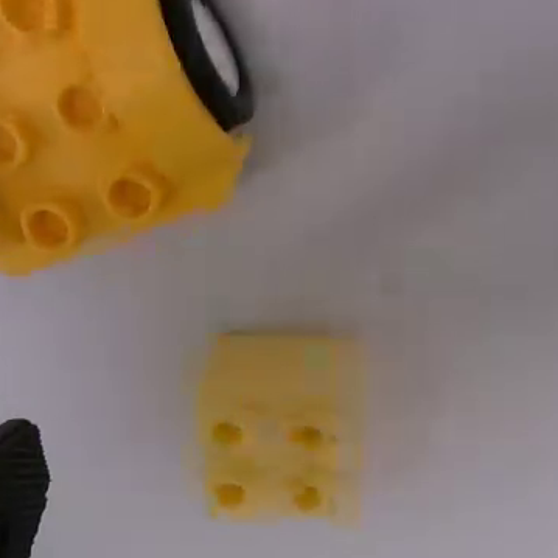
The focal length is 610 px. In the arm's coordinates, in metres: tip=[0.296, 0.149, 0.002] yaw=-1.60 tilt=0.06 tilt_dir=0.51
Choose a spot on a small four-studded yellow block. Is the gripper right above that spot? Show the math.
Small four-studded yellow block: pixel (283, 431)
Where the gripper would land: (341, 324)
Offset right in the image ~ -0.011 m
Offset up in the image ~ -0.012 m
Image right, in the arm's axes = (cos(yaw), sin(yaw)) = (cos(-1.60), sin(-1.60)) = (-0.029, -1.000)
Image up, in the arm's axes = (-sin(yaw), cos(yaw)) = (1.000, -0.029)
Move = offset right * image right + offset up * image up = -0.011 * (-0.029, -1.000) + (-0.012) * (1.000, -0.029) = (-0.012, 0.011) m
New position = tip + move = (0.296, 0.149) + (-0.012, 0.011) = (0.284, 0.160) m
Distance to move = sqrt((-0.012)**2 + 0.011**2) = 0.016 m
Lined up (within 0.02 m)? 0.016 < 0.02, so yes
